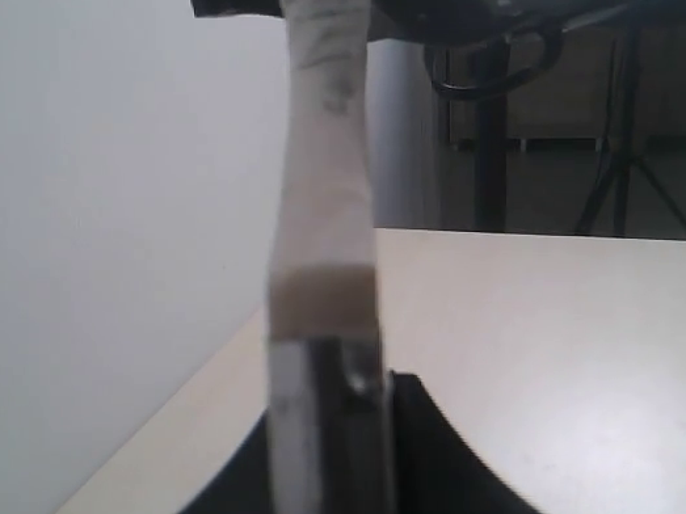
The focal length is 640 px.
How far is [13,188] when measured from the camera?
17.31 inches

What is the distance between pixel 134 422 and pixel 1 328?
17.7cm

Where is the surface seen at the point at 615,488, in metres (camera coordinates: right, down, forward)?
(0.195, 0.165, 0.467)

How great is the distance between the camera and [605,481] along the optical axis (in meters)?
0.473

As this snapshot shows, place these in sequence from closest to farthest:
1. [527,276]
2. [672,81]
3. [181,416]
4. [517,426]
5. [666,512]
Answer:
1. [666,512]
2. [517,426]
3. [181,416]
4. [527,276]
5. [672,81]

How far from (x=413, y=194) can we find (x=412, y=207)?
30 millimetres

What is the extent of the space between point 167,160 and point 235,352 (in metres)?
0.228

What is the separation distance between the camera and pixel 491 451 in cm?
51.3

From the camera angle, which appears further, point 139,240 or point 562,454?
point 139,240

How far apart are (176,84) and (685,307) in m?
0.581

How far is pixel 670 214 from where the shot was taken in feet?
9.605

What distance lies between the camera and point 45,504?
0.488 metres

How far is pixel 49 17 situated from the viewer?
45.4 cm

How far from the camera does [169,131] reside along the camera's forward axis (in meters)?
0.596

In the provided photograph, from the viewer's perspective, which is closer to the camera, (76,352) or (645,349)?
(76,352)

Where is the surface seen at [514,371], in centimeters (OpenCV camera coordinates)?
(16.4, 10.9, 61.9)

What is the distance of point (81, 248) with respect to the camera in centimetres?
50.2

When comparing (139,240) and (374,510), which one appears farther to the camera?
(139,240)

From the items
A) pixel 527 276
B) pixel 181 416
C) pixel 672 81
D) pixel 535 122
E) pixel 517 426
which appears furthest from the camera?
pixel 535 122

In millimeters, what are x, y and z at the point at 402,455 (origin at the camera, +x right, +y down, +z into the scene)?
(8, 27, 87)

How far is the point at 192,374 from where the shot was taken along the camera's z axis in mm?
663

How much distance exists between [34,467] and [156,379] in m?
0.144

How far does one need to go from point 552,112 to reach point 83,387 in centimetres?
405.0
